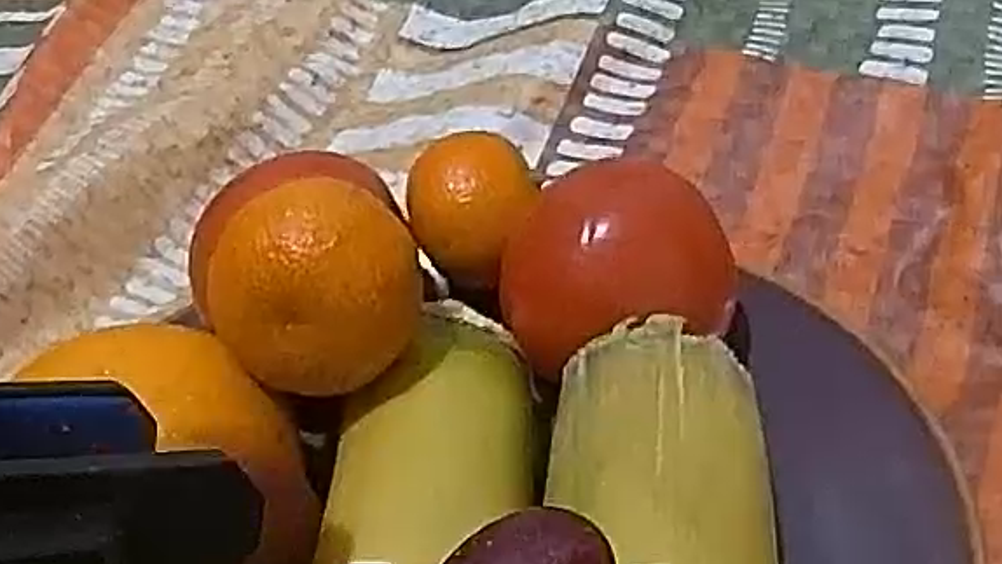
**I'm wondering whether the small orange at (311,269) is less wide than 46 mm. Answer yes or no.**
Yes

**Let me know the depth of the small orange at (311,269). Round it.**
Approximately 0.17 m

